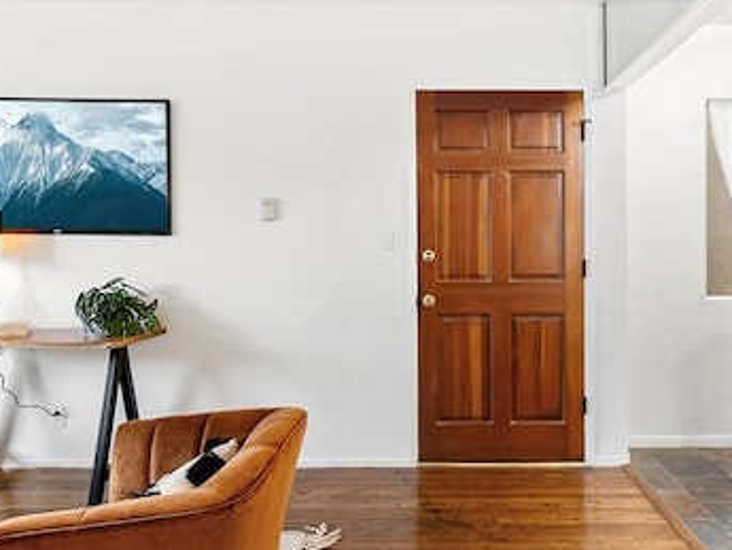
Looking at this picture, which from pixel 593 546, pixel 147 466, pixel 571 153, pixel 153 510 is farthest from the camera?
pixel 571 153

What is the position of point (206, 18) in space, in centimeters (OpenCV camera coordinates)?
(-85, -141, 382)

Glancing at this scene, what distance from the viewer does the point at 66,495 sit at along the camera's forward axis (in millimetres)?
3572

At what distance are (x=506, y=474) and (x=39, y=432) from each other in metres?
2.57

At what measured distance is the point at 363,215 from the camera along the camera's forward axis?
12.4 ft

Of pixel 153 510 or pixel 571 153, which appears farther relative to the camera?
pixel 571 153

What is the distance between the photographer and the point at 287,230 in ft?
12.6

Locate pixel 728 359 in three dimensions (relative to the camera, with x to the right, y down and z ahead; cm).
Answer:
(218, 51, 387)

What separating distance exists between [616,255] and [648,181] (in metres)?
0.62

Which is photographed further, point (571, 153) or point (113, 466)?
point (571, 153)

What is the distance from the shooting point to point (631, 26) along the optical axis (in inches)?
119

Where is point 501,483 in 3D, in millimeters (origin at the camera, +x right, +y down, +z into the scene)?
(708, 1070, 3468)

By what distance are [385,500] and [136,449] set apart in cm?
158

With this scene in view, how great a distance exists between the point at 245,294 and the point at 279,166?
0.73 meters

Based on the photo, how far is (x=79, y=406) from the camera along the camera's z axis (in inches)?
157

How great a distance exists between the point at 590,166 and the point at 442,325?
1.21 metres

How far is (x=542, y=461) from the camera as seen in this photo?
3717 mm

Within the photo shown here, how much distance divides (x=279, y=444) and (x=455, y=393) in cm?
229

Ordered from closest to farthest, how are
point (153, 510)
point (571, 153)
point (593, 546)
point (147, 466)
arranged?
point (153, 510) < point (147, 466) < point (593, 546) < point (571, 153)

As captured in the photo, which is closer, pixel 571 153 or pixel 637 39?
pixel 637 39

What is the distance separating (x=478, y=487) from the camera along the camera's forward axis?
342 centimetres

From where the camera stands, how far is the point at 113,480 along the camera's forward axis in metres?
2.06

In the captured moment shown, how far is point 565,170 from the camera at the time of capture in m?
3.66
